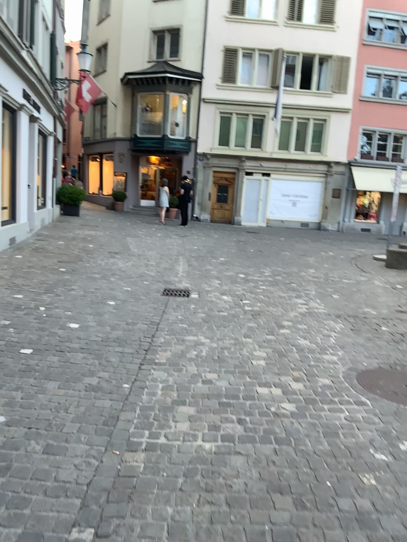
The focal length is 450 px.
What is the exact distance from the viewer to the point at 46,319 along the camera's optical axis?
14.0ft

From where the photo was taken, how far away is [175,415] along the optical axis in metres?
2.73

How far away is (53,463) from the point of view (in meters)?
2.16

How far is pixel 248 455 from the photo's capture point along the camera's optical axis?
92.5 inches

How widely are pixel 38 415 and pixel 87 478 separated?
67 centimetres

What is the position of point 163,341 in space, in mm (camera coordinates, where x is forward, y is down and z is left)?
(4047, 678, 353)

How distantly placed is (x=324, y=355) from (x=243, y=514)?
2.19m

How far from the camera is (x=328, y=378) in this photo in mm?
3406

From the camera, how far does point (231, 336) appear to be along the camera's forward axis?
4.27m

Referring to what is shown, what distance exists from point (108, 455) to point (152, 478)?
11.4 inches

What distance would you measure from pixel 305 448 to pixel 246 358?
1.34m

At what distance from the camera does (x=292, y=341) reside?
13.9ft

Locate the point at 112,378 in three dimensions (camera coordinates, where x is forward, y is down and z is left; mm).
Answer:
(3152, 794, 629)

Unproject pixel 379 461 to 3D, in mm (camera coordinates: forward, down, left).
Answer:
(2352, 1022, -918)

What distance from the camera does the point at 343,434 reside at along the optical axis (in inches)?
103

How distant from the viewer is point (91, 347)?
3713mm

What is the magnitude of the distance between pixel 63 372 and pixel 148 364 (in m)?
0.64
